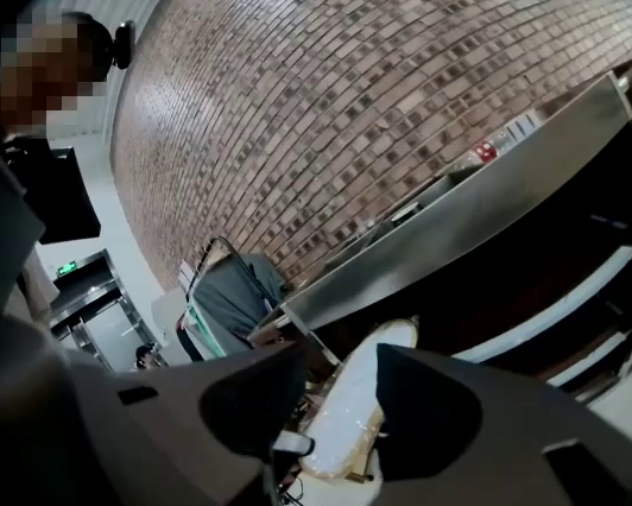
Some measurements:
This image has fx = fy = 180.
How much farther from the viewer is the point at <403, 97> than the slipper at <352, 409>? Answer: Around 33 cm.
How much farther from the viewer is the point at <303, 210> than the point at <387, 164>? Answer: Around 23 cm.
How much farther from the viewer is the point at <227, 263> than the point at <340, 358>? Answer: Around 55 cm.
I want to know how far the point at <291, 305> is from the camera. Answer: Around 35 cm.
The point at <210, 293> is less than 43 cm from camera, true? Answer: No.
